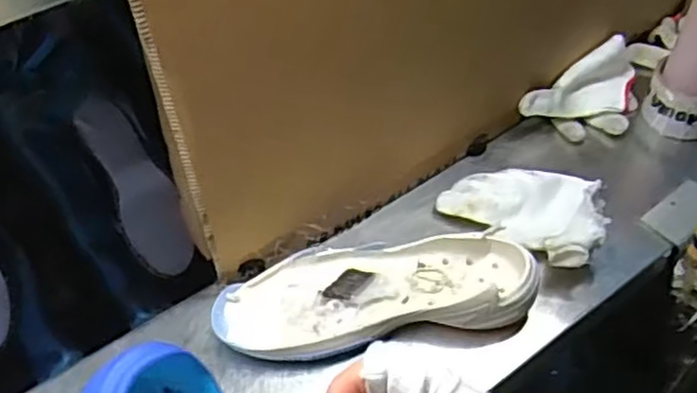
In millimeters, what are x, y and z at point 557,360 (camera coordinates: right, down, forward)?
(354, 277, 1225)

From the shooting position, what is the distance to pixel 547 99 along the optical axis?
2.662ft

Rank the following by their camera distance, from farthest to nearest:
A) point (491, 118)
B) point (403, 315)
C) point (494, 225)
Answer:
point (491, 118), point (494, 225), point (403, 315)

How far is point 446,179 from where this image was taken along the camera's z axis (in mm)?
775

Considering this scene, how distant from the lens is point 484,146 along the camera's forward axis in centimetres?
81.3

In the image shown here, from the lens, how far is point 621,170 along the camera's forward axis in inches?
34.38

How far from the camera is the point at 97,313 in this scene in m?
0.846

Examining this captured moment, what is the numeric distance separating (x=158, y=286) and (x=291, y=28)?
298mm

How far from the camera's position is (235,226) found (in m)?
0.683

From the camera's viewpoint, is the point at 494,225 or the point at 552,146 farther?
the point at 552,146

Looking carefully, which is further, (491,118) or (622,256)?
(491,118)

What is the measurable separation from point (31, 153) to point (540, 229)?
2.038 ft

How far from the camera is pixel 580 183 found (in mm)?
751

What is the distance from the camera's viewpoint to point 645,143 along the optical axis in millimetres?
864

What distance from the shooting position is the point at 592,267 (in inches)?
27.85

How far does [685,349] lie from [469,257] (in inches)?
11.48

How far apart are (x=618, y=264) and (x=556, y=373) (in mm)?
568

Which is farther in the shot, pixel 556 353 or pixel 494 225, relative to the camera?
pixel 556 353

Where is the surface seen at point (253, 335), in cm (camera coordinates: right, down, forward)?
(-8.4, 12.3, 64.0)

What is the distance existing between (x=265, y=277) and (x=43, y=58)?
1.742 ft

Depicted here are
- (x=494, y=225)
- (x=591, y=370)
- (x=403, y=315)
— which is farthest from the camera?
(x=591, y=370)

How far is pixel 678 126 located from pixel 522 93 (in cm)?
18.7

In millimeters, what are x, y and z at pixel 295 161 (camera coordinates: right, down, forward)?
(-52, -35, 709)
